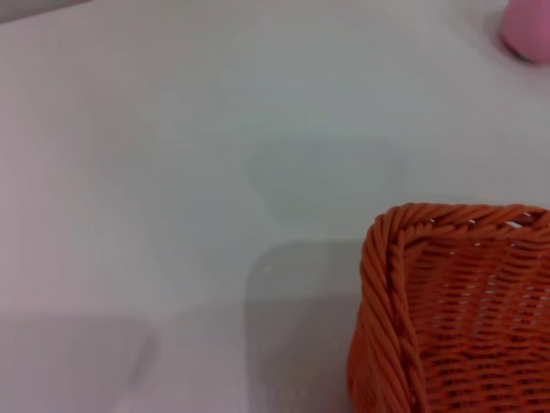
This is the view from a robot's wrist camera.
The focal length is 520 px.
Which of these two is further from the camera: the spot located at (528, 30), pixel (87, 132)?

spot located at (528, 30)

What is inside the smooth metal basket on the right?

The basket is woven, not smooth metal, and no contents are visible.

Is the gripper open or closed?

No gripper fingers are visible in the photo, so it can't be told.

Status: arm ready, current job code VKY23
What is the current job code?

VKY23

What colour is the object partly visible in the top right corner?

Pink

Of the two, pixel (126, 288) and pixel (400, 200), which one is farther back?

pixel (400, 200)

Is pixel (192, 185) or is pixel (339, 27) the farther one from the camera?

pixel (339, 27)

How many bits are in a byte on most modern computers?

Eight

